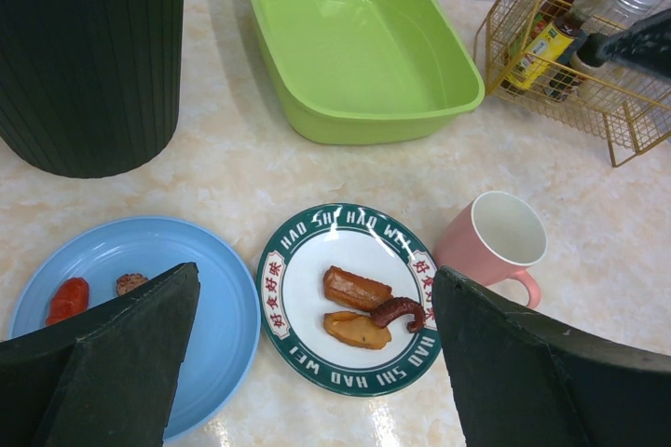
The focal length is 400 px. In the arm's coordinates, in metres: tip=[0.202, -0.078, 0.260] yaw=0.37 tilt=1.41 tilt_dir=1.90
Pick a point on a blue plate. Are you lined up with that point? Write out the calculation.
Blue plate: at (110, 244)
Spot straight below the gripper: (251, 385)
Error right in the picture ≈ -0.143 m
Error up in the picture ≈ 0.115 m
Picture right, in the arm's axes = (cos(yaw), sin(yaw)) = (cos(0.37), sin(0.37)) = (0.932, 0.362)
Picture up, in the arm's axes = (-sin(yaw), cos(yaw)) = (-0.362, 0.932)
Move = error right × picture right + error up × picture up = -0.143 × (0.932, 0.362) + 0.115 × (-0.362, 0.932) = (-0.175, 0.055) m
Target = tip + move = (0.202, -0.078) + (-0.175, 0.055) = (0.027, -0.023) m
Distance to move = √((-0.175)² + 0.055²) = 0.183 m
Lined up (within 0.02 m)? 0.183 ≥ 0.02, so no
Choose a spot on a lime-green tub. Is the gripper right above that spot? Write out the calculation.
Lime-green tub: at (376, 126)
Spot straight below the gripper: (251, 385)
Error right in the picture ≈ 0.116 m
Error up in the picture ≈ 0.277 m
Picture right, in the arm's axes = (cos(yaw), sin(yaw)) = (cos(0.37), sin(0.37)) = (0.932, 0.362)
Picture up, in the arm's axes = (-sin(yaw), cos(yaw)) = (-0.362, 0.932)
Move = error right × picture right + error up × picture up = 0.116 × (0.932, 0.362) + 0.277 × (-0.362, 0.932) = (0.008, 0.300) m
Target = tip + move = (0.202, -0.078) + (0.008, 0.300) = (0.210, 0.222) m
Distance to move = √(0.008² + 0.300²) = 0.300 m
Lined up (within 0.02 m)? 0.300 ≥ 0.02, so no
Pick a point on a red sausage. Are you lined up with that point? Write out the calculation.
Red sausage: at (68, 300)
Spot straight below the gripper: (251, 385)
Error right in the picture ≈ -0.159 m
Error up in the picture ≈ 0.055 m
Picture right, in the arm's axes = (cos(yaw), sin(yaw)) = (cos(0.37), sin(0.37)) = (0.932, 0.362)
Picture up, in the arm's axes = (-sin(yaw), cos(yaw)) = (-0.362, 0.932)
Move = error right × picture right + error up × picture up = -0.159 × (0.932, 0.362) + 0.055 × (-0.362, 0.932) = (-0.168, -0.006) m
Target = tip + move = (0.202, -0.078) + (-0.168, -0.006) = (0.034, -0.084) m
Distance to move = √((-0.168)² + (-0.006)²) = 0.168 m
Lined up (within 0.02 m)? 0.168 ≥ 0.02, so no
